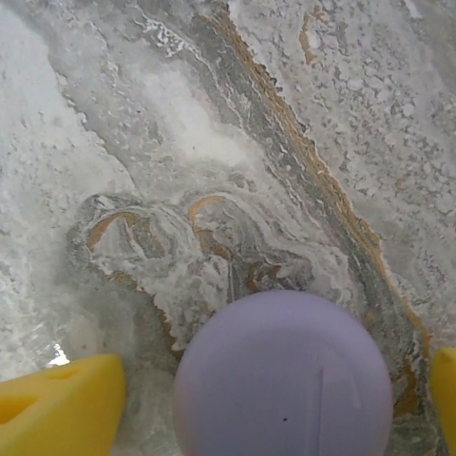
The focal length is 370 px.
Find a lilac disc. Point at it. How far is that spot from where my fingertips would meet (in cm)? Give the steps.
Where the fingertips would meet: pixel (277, 368), depth ≈ 9.3 cm
Lilac disc: pixel (283, 375), depth ≈ 7.8 cm
Ahead = object depth - fingertip depth = 7.8 - 9.3 = -1.5 cm
Right of the fingertips ≈ 0.1 cm
Down from the fingertips ≈ -0.4 cm
Straight-line distance = √(ahead² + right² + down²) = √((-1.5)² + 0.1² + (-0.4)²) = 1.6 cm
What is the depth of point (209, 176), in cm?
9.9
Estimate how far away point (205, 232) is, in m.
0.098
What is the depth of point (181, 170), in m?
0.098
